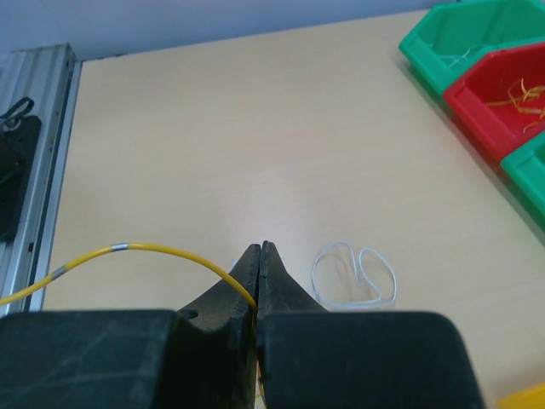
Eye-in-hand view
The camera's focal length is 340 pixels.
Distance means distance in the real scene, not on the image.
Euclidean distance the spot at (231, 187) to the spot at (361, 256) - 0.162 meters
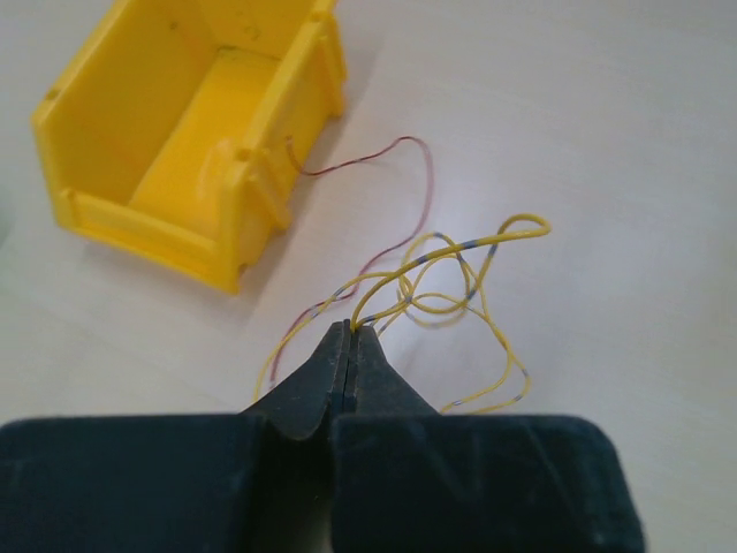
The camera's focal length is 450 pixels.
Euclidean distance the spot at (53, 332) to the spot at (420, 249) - 0.225 meters
